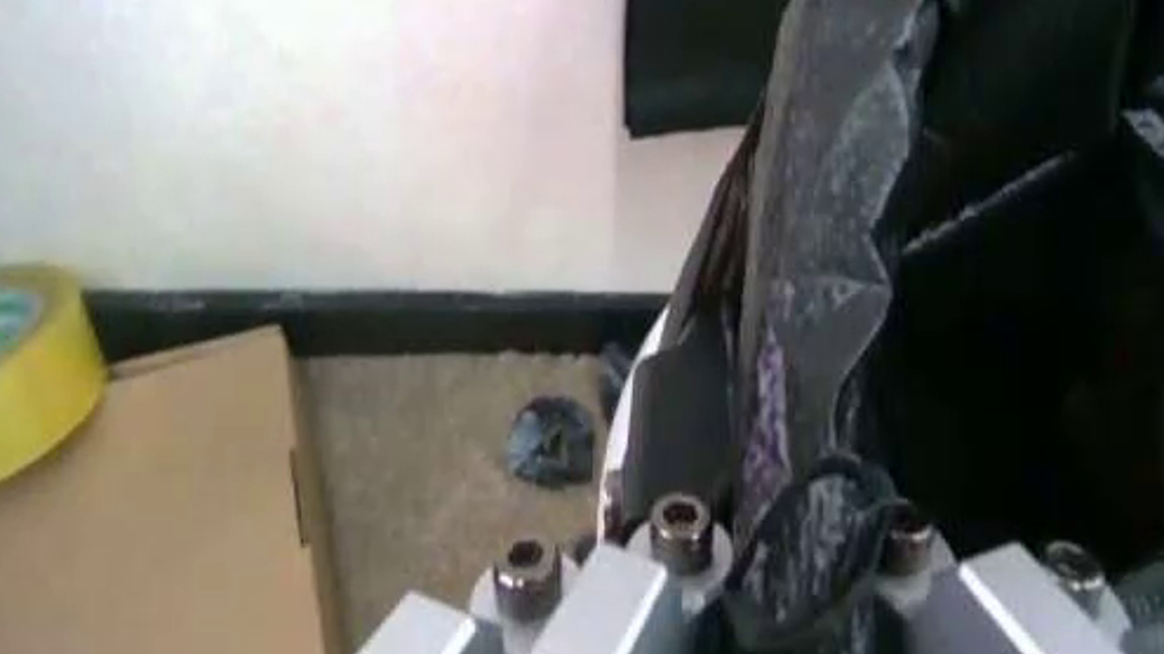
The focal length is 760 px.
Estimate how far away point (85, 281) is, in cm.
46.3
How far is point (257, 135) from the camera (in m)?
0.409
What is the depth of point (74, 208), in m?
0.423
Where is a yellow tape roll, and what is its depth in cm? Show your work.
Pixel: (15, 361)
Endpoints: (17, 267), (17, 469)
Size in pixels = 469 - 267 = 202 px
Physical size ≈ 10.4 cm
Depth = focal length × physical size / size in pixels = 760 × 10.4 / 202 = 39.1 cm
